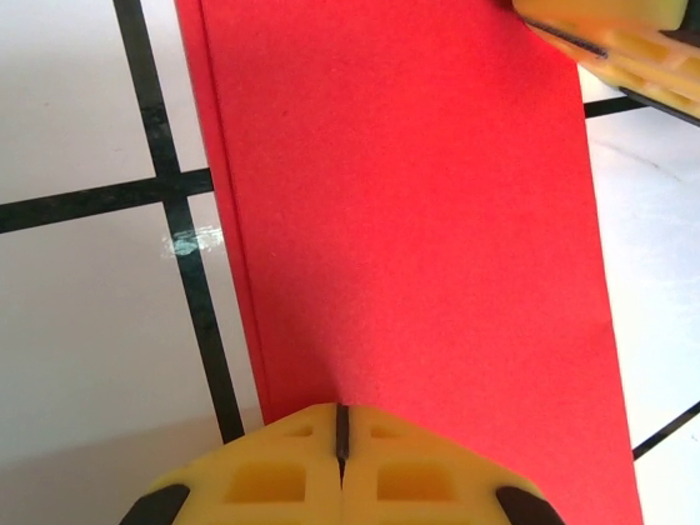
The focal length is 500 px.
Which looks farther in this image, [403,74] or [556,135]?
[556,135]

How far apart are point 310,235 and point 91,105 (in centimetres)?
4.1

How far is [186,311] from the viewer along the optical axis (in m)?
0.081

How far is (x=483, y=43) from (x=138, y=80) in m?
0.073

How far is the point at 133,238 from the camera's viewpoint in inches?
3.00

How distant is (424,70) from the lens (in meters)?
0.101

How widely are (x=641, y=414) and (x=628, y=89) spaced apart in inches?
3.64

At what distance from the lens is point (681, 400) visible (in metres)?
0.158

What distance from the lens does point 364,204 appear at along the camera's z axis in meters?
0.096

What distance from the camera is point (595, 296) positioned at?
133 millimetres

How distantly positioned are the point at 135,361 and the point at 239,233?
2.7 cm

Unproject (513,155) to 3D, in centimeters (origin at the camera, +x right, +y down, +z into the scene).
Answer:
(3.8, -2.5, 11.5)

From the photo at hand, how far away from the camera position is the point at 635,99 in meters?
0.129

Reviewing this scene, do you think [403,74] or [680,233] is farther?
[680,233]

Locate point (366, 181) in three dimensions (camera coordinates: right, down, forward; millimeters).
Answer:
(3, -16, 96)

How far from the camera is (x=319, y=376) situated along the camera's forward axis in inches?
3.70

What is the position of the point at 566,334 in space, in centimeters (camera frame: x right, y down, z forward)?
(5.6, 1.8, 12.8)

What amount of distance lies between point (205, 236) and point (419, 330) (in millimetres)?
49

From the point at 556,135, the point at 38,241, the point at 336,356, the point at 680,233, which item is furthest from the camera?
the point at 680,233

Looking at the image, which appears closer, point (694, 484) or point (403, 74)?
point (403, 74)

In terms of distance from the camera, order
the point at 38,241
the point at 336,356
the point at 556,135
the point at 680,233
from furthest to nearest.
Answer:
the point at 680,233 → the point at 556,135 → the point at 336,356 → the point at 38,241

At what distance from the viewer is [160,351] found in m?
0.079

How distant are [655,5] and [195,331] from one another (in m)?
0.088
